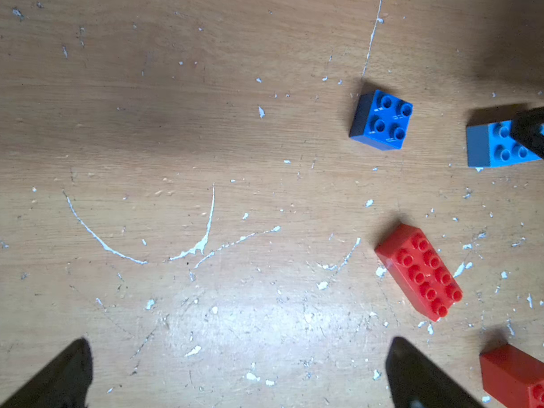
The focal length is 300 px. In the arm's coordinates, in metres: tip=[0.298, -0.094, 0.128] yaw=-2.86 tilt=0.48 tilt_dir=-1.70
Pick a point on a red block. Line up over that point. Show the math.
Red block: pixel (408, 255)
Spot straight below the gripper: (193, 248)
Error right in the image ≈ 0.157 m
Error up in the image ≈ -0.008 m
Image right, in the arm's axes = (cos(yaw), sin(yaw)) = (cos(-2.86), sin(-2.86)) = (-0.961, -0.278)
Image up, in the arm's axes = (-sin(yaw), cos(yaw)) = (0.278, -0.961)
Move = error right × image right + error up × image up = 0.157 × (-0.961, -0.278) + (-0.008) × (0.278, -0.961) = (-0.153, -0.036) m
New position = tip + move = (0.298, -0.094) + (-0.153, -0.036) = (0.145, -0.130) m
Distance to move = √((-0.153)² + (-0.036)²) = 0.157 m
Already lined up (within 0.02 m)? 0.157 ≥ 0.02, so no
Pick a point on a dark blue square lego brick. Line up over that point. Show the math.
Dark blue square lego brick: pixel (381, 122)
Spot straight below the gripper: (193, 248)
Error right in the image ≈ 0.131 m
Error up in the image ≈ 0.084 m
Image right, in the arm's axes = (cos(yaw), sin(yaw)) = (cos(-2.86), sin(-2.86)) = (-0.961, -0.278)
Image up, in the arm's axes = (-sin(yaw), cos(yaw)) = (0.278, -0.961)
Move = error right × image right + error up × image up = 0.131 × (-0.961, -0.278) + 0.084 × (0.278, -0.961) = (-0.103, -0.117) m
New position = tip + move = (0.298, -0.094) + (-0.103, -0.117) = (0.195, -0.211) m
Distance to move = √((-0.103)² + (-0.117)²) = 0.156 m
Already lined up (within 0.02 m)? 0.156 ≥ 0.02, so no
